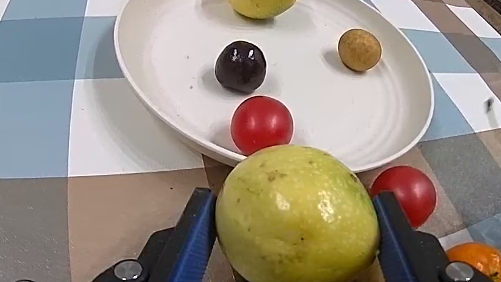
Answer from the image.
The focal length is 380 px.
If you were aiming the camera, would you swing it left or right to put the white plate at column 157, row 83 dead centre?
[1] right
[2] left
-> 2
A pointer held at the tan longan should indicate the red tomato at column 262, row 122. Which way in the image does it aim horizontally, left or right?
[1] right
[2] left
-> 2
For the tan longan to have a larger x coordinate than the red tomato at column 262, row 122, which way must the x-axis increase across the image: left or right?
[1] left
[2] right
-> 2
If the picture were flipped upside down, would the large yellow-green fruit at column 297, row 219 be below the red tomato at column 262, row 122?
[1] yes
[2] no
-> 2
Suppose a half-photo thumbnail must exclude the part of the white plate at column 157, row 83. Which half, right or left, should it show?
[1] right
[2] left
-> 1
Suppose a laser rangefinder on the camera measures both. Which reflection returns later, the tan longan or the red tomato at column 262, row 122?
[1] the red tomato
[2] the tan longan
-> 2
